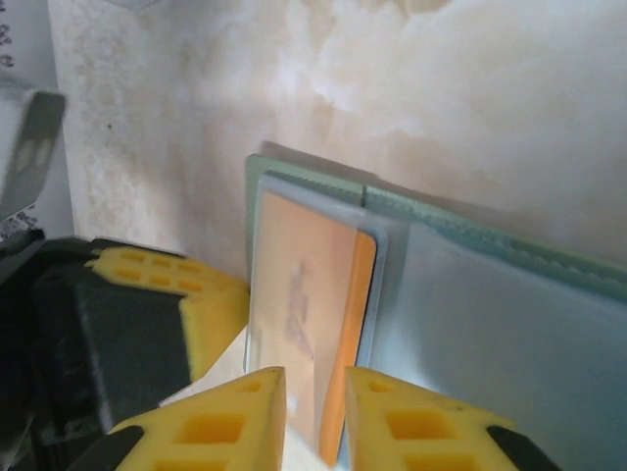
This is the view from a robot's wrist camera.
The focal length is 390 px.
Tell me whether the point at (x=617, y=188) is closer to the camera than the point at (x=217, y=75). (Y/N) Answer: Y
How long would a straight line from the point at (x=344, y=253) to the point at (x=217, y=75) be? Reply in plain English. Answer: Around 4.4in, point to point.
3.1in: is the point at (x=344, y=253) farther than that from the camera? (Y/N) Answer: Y
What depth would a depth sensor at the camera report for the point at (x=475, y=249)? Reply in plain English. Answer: The camera is 3.6in from the point at (x=475, y=249).
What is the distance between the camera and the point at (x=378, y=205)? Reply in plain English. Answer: It's roughly 4.3in from the lens.
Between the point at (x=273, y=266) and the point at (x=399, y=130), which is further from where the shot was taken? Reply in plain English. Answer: the point at (x=273, y=266)
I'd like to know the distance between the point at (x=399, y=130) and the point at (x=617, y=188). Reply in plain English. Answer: Close to 2.0in.
